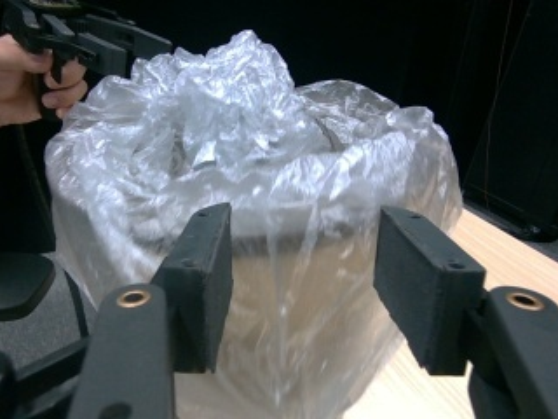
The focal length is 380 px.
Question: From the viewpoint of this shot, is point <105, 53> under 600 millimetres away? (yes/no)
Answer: Yes.

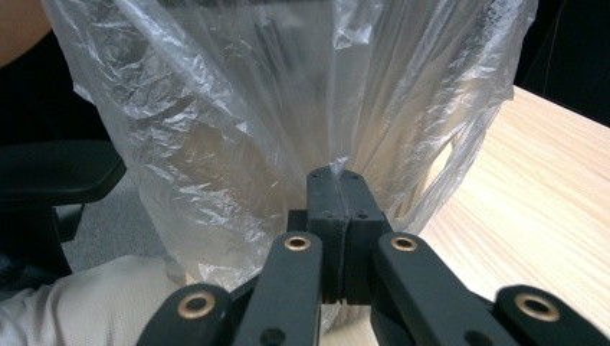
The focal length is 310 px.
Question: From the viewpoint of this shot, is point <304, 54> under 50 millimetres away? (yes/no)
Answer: No.

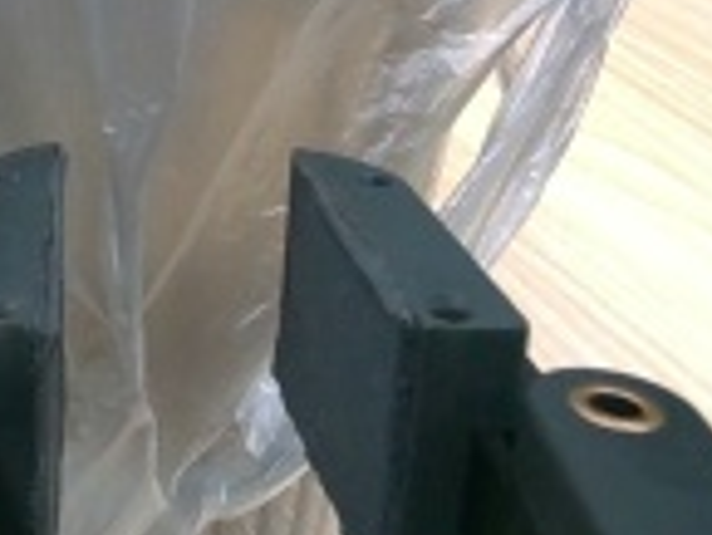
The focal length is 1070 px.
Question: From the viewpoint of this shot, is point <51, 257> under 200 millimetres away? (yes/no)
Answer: Yes.

